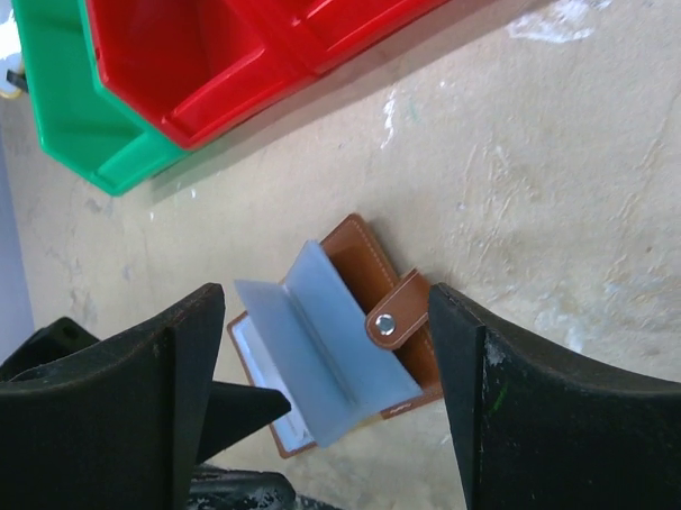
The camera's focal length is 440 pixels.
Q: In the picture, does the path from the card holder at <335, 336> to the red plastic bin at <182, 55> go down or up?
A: Up
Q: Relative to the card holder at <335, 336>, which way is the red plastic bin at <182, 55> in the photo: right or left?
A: Left
